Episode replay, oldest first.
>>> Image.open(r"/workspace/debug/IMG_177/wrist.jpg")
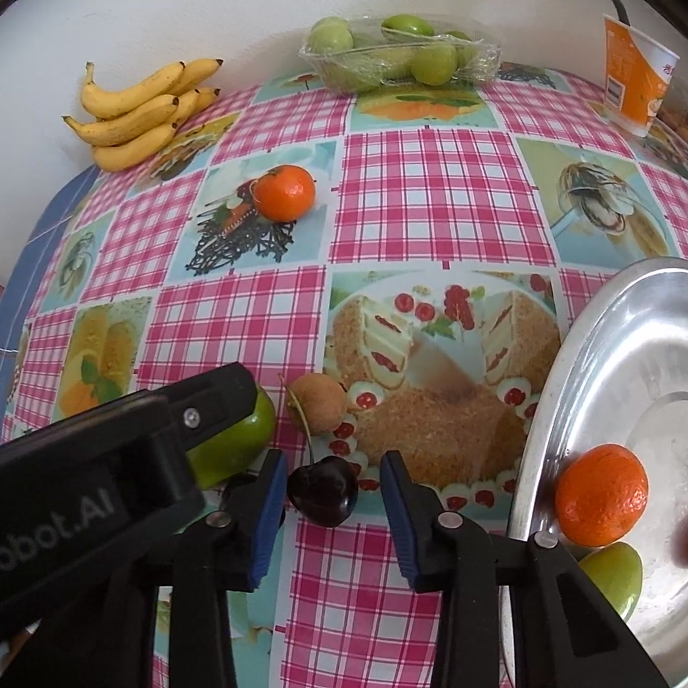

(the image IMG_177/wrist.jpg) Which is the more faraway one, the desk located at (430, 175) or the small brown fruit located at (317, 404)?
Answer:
The desk.
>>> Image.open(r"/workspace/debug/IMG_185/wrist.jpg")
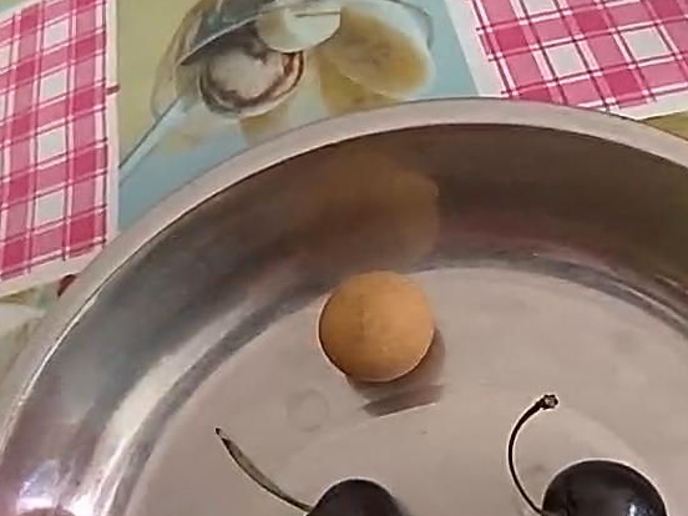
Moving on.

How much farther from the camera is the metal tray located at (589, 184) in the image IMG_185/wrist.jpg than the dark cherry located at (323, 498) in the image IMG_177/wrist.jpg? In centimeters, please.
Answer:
5.7 centimetres.
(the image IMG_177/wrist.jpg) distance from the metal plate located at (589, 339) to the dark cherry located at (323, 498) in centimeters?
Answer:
11.6 centimetres.
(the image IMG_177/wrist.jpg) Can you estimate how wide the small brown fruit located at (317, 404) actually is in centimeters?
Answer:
2.3 centimetres.
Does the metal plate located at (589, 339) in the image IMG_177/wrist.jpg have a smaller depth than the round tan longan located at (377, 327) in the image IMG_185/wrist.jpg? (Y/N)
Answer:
Y.
